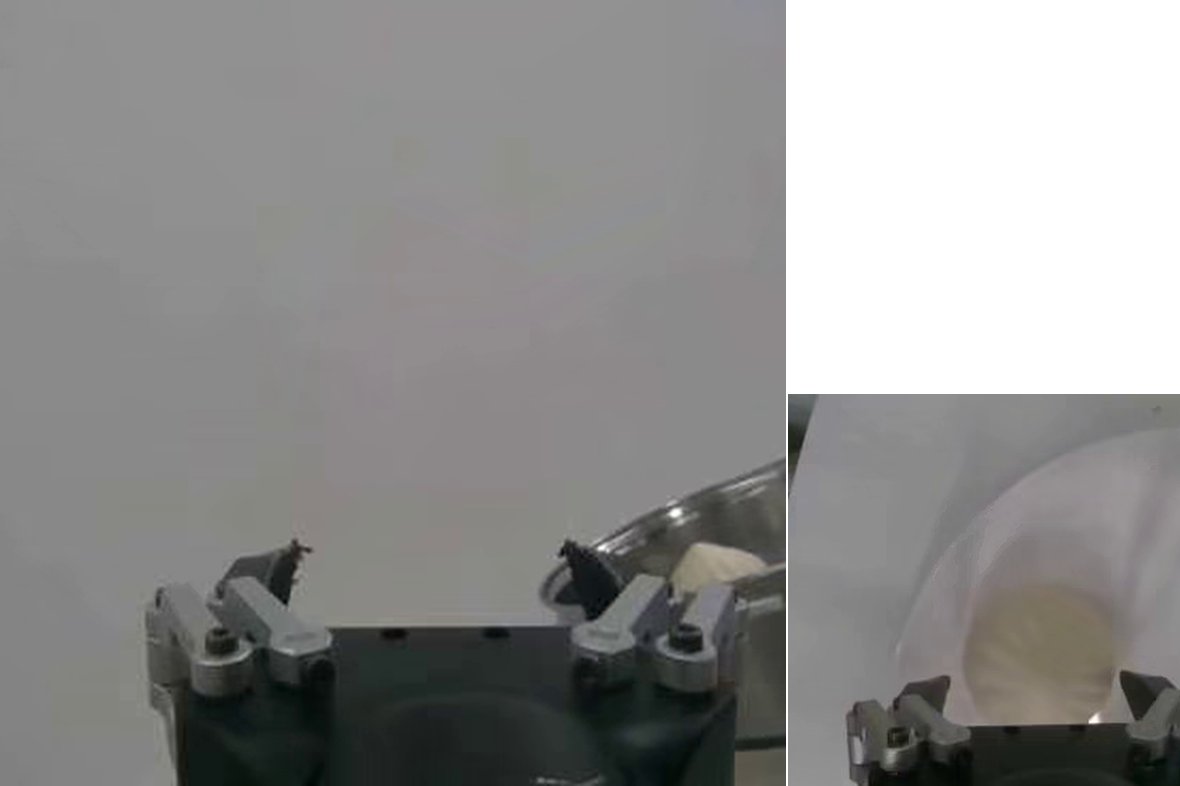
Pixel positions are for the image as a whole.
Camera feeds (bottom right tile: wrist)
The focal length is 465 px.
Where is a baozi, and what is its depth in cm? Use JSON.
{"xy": [1040, 648], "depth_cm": 25.4}
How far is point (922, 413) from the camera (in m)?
0.277
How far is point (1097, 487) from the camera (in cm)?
24.5
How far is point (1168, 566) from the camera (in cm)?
25.4
